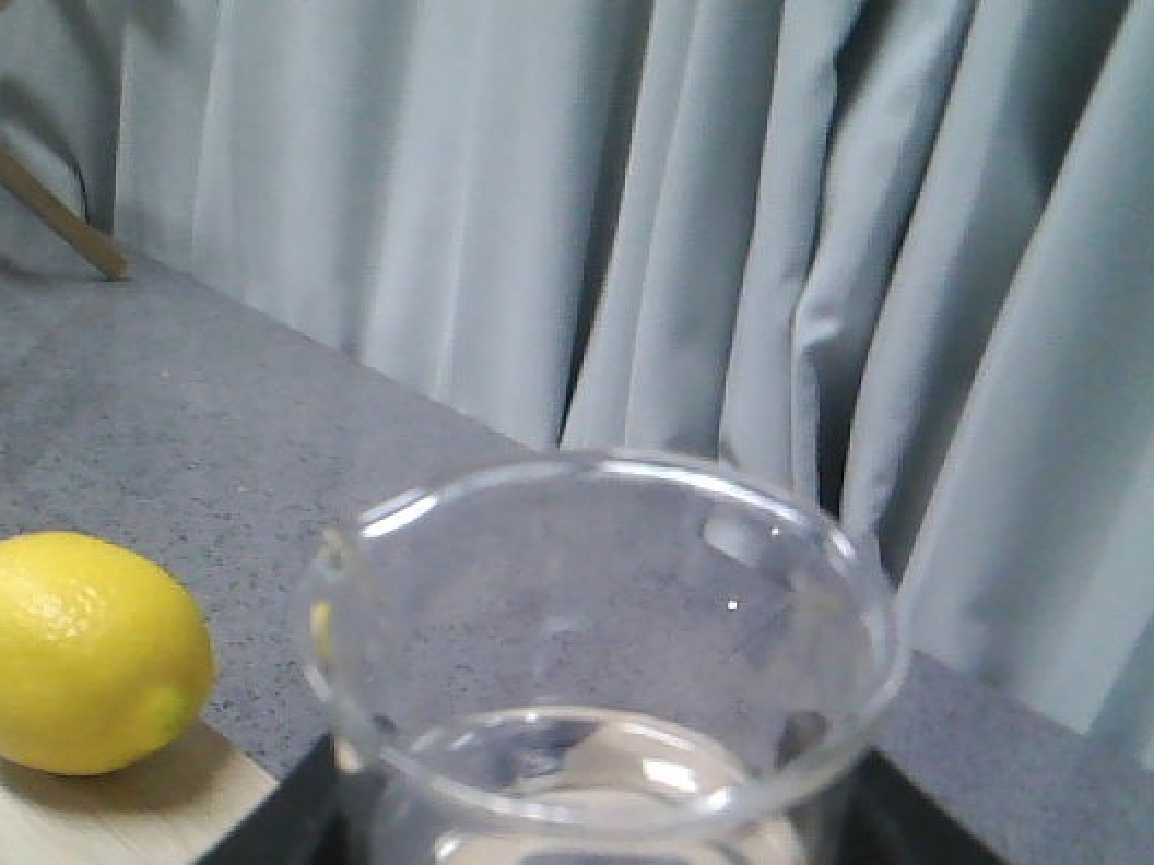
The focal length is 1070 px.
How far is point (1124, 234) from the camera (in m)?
0.454
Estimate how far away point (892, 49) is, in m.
0.484
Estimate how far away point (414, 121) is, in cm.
71.9
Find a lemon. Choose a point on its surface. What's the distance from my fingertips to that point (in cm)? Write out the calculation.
Where the fingertips would meet: pixel (604, 791), depth ≈ 11.7 cm
Lemon: pixel (73, 660), depth ≈ 28.3 cm
Ahead = object depth - fingertip depth = 28.3 - 11.7 = 16.6 cm
Right of the fingertips ≈ -13.9 cm
Down from the fingertips ≈ 1.0 cm
Straight-line distance = √(ahead² + right² + down²) = √(16.6² + (-13.9)² + 1.0²) = 21.7 cm
